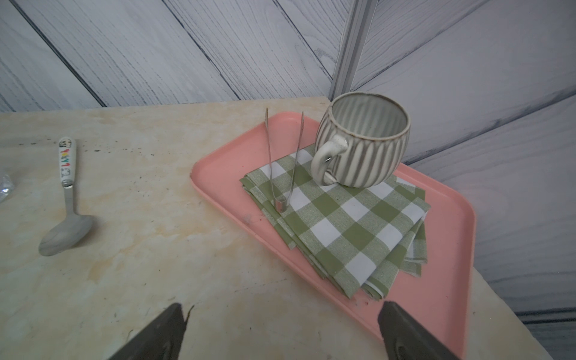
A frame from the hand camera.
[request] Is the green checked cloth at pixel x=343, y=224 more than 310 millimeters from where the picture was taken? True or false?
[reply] False
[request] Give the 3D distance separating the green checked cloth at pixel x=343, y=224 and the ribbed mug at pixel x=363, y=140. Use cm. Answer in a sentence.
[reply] The direct distance between the green checked cloth at pixel x=343, y=224 and the ribbed mug at pixel x=363, y=140 works out to 8.0 centimeters.
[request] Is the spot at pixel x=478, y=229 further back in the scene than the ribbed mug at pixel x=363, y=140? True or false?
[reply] True
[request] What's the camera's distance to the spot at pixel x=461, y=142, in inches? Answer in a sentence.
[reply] Along the camera's viewing axis, the spot at pixel x=461, y=142 is 10.6 inches out.
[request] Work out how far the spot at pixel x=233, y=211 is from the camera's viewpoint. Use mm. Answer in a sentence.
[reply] From the viewpoint of this photo, the spot at pixel x=233, y=211 is 217 millimeters away.
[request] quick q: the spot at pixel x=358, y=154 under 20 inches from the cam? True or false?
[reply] True
